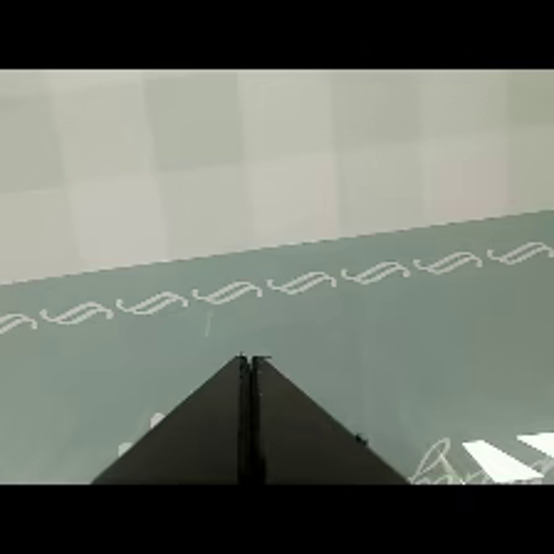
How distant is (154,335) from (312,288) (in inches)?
3.04

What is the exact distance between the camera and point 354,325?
28.4cm

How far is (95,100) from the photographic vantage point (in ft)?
0.831

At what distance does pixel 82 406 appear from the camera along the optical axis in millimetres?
284

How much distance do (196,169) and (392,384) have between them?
0.140 m

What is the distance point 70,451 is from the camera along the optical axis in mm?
289

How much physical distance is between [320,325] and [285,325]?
0.054ft

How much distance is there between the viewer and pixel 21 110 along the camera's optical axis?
252 millimetres

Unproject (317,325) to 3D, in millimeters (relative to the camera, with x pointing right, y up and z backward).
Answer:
(28, -18, -283)

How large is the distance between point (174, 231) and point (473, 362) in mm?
159

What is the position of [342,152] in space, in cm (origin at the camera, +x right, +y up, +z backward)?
(3.8, 6.0, -26.6)

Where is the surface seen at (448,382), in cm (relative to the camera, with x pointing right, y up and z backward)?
(9.5, -4.7, -29.5)

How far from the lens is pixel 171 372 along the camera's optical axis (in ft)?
0.928

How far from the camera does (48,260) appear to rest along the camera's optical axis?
0.878ft

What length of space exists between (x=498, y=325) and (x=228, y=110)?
16.5cm

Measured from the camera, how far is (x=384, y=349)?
0.288 m

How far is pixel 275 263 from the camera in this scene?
0.275 m

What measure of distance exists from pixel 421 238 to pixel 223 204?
3.68 inches
